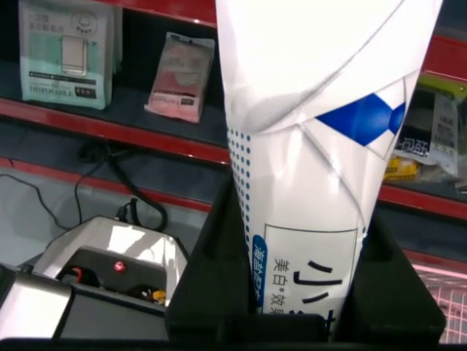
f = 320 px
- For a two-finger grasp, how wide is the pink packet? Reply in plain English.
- Best guess: 114 mm.
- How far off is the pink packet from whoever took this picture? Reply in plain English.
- 710 mm from the camera.
